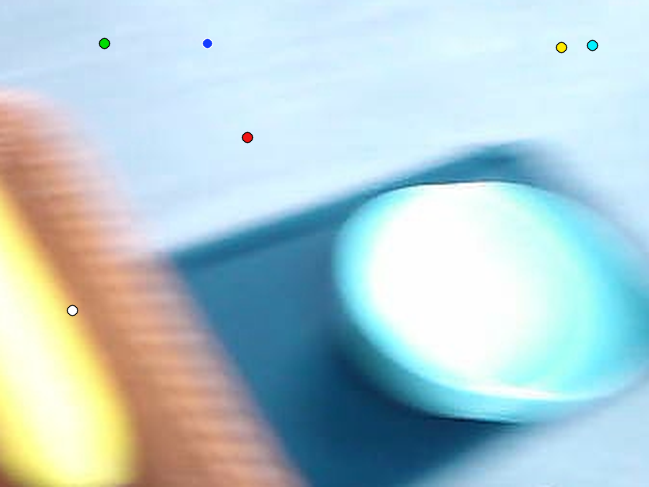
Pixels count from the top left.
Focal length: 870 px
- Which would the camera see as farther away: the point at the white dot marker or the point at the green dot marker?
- The point at the green dot marker
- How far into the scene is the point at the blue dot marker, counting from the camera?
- 0.549 m
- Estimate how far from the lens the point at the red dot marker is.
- 0.503 m
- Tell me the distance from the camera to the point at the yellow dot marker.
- 0.642 m
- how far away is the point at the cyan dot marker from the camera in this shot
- 0.652 m
